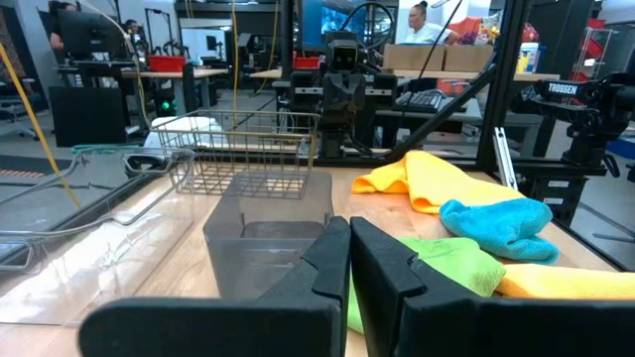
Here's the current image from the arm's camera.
Operator: Does the point at <392, 64> sit beyond the 1000 millimetres mark from the camera?
Robot: Yes
Operator: Based on this photo, what's the distance between the point at <190, 105> and the point at <81, 57>, in mm? No need to be exact.
Robot: Approx. 1234 millimetres
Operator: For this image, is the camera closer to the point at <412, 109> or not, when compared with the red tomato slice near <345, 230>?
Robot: I can't find the red tomato slice in this picture.
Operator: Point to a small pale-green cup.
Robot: I can't tell, because I don't see any small pale-green cup.
